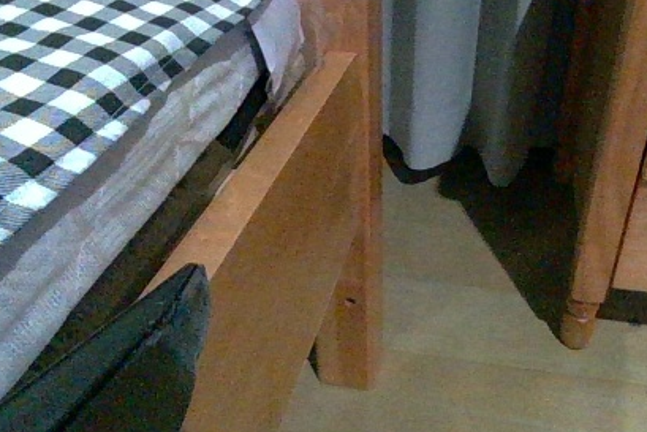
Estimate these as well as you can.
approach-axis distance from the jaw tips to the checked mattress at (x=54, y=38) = 6.3 inches
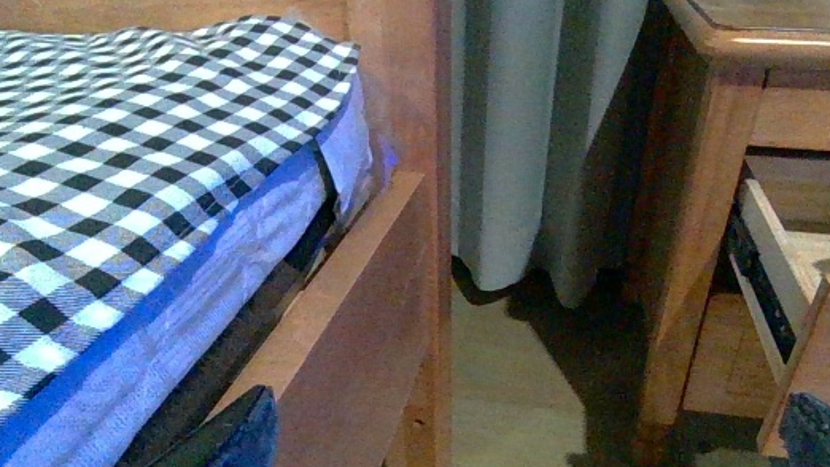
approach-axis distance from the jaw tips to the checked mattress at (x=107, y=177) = 5.7 inches
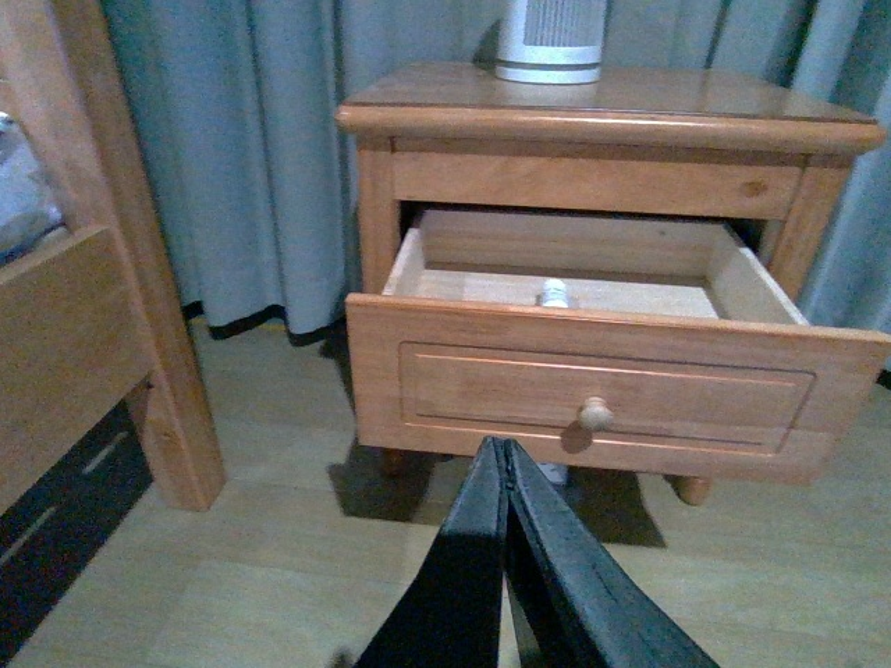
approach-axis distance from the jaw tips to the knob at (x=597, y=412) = 9.6 inches
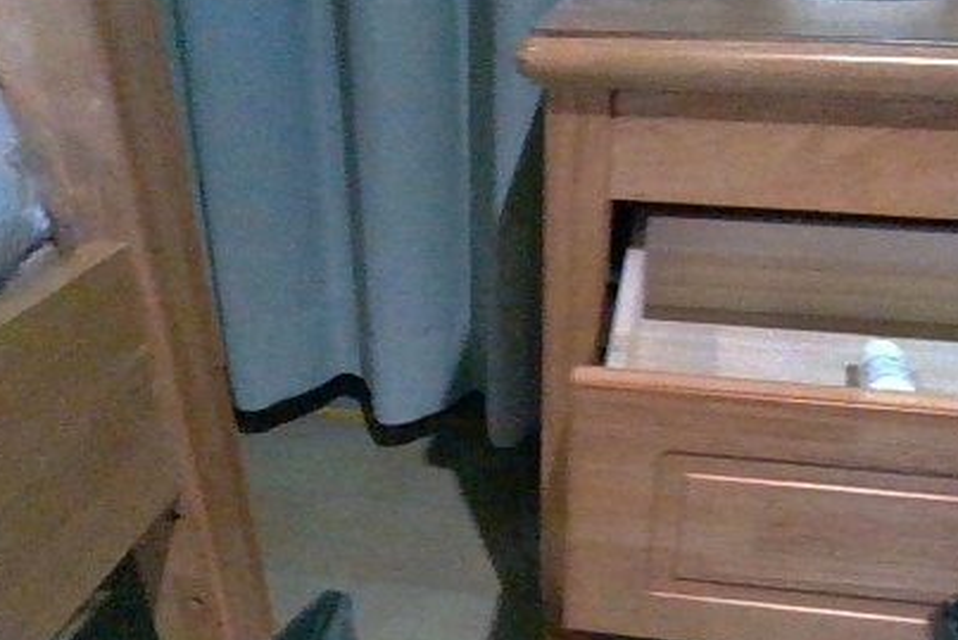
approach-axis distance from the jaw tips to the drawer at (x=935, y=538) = 9.7 inches
